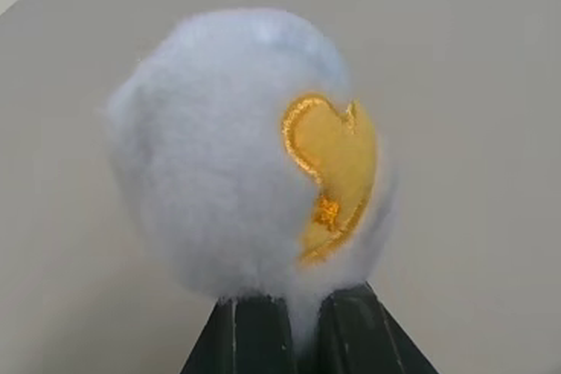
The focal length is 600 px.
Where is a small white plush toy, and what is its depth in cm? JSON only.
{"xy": [256, 174], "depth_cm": 7.9}
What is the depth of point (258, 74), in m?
0.08
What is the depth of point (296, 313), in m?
0.08
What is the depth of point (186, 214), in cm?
8.0
